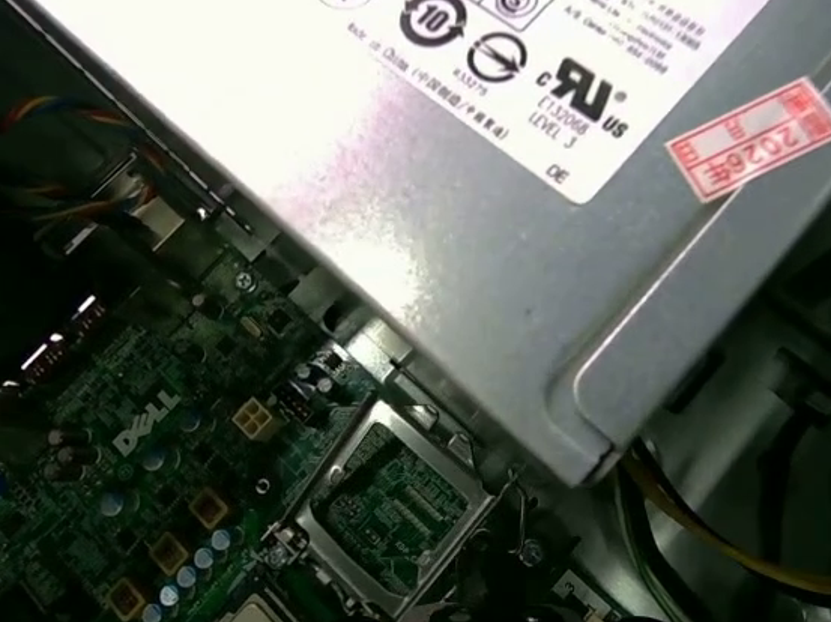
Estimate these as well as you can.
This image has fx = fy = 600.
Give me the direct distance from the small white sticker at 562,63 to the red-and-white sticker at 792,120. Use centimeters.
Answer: 2.2 cm
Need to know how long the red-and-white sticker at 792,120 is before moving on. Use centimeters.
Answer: 1.5 cm
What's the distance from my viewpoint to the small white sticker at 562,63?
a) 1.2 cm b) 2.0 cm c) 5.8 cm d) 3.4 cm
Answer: c
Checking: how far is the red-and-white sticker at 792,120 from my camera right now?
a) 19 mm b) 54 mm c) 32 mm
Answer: b
